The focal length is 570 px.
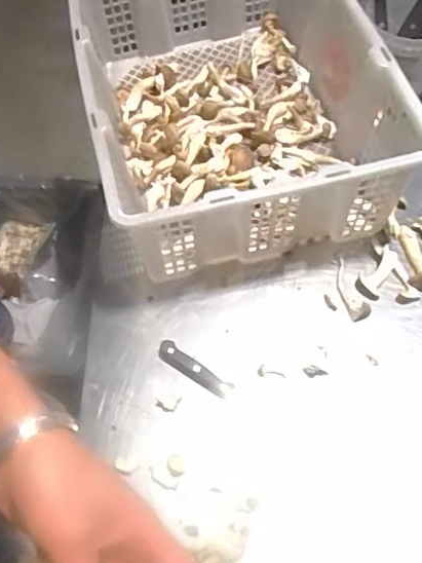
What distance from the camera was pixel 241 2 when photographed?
0.936 meters

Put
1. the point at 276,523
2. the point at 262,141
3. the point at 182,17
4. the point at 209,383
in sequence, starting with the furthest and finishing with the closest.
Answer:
the point at 182,17 → the point at 262,141 → the point at 209,383 → the point at 276,523

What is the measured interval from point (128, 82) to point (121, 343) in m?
0.472

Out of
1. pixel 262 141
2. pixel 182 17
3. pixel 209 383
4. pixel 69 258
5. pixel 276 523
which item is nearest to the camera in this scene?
pixel 276 523

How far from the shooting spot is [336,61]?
0.846 meters

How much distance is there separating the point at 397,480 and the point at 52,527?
421 millimetres

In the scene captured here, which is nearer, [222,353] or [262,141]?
[222,353]

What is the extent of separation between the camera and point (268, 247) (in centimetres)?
71.3

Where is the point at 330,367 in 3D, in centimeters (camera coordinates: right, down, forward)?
(13.2, 9.5, 66.8)

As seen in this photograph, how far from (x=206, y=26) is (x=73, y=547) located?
2.859ft

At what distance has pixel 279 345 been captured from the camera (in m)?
0.678

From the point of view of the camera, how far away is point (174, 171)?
770mm

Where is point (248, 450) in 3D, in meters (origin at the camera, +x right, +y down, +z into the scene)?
(0.038, 0.176, 0.620)

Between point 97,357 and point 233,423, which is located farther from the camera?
point 97,357

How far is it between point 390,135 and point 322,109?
10.8 cm

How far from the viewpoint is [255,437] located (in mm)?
627

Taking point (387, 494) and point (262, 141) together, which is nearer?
point (387, 494)

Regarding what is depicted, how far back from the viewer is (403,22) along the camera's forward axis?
2.717 feet

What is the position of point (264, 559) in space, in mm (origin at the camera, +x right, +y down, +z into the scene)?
(49, 262, 570)

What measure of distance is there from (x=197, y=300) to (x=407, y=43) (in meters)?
0.426

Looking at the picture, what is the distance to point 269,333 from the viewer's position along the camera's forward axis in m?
0.686

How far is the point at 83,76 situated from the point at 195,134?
17.4 cm

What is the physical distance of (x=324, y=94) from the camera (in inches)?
33.79
